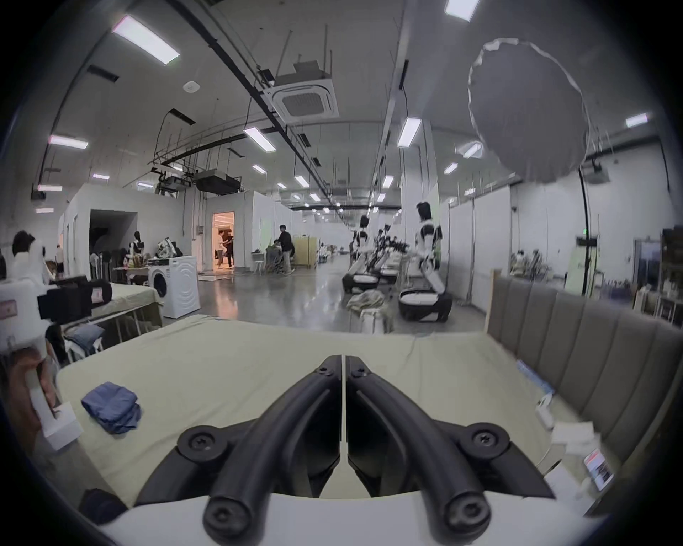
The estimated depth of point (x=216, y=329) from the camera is 1.04m.
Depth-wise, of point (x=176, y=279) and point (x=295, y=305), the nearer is point (x=176, y=279).
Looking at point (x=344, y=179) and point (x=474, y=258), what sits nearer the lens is point (x=474, y=258).
